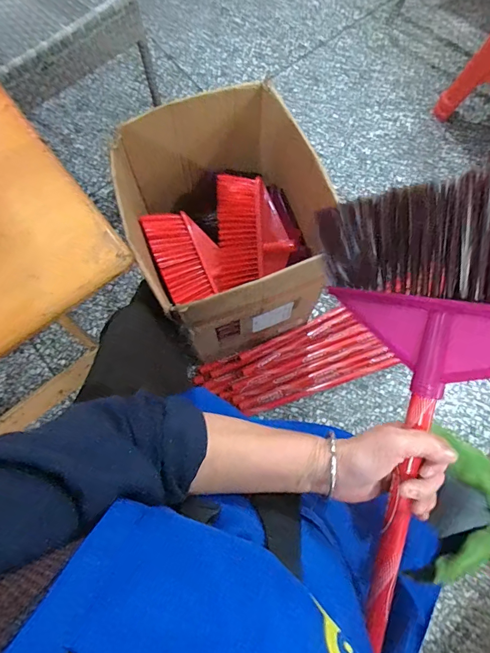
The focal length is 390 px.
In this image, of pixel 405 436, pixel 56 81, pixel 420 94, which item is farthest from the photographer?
pixel 420 94

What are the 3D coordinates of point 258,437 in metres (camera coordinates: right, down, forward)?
(0.012, 0.100, 0.349)

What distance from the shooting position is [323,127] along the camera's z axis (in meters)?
1.233

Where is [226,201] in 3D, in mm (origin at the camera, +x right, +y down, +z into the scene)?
(-41, -278, 859)

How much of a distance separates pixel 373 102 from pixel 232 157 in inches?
25.65

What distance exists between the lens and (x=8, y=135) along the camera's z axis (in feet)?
1.474

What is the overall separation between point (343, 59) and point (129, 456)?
1447 millimetres

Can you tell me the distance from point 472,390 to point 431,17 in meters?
1.232

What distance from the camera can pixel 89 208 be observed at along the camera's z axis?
0.430m

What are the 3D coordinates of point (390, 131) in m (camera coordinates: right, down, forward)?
(0.466, -0.624, 1.232)

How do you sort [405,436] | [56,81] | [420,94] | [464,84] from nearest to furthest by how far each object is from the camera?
[405,436] < [56,81] < [464,84] < [420,94]

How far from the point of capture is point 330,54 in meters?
1.273

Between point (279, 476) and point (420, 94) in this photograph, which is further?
point (420, 94)

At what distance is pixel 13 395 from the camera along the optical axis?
3.460 feet

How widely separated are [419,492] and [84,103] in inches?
51.41

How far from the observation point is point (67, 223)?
16.63 inches

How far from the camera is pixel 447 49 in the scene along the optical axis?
126.8cm

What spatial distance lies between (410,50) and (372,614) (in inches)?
61.11

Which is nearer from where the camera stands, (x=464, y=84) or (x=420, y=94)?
(x=464, y=84)

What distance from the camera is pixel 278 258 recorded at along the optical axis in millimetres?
868

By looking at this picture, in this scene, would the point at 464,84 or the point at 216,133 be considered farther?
the point at 464,84

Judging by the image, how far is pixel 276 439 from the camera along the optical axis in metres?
0.349

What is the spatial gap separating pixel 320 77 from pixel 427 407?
4.203ft
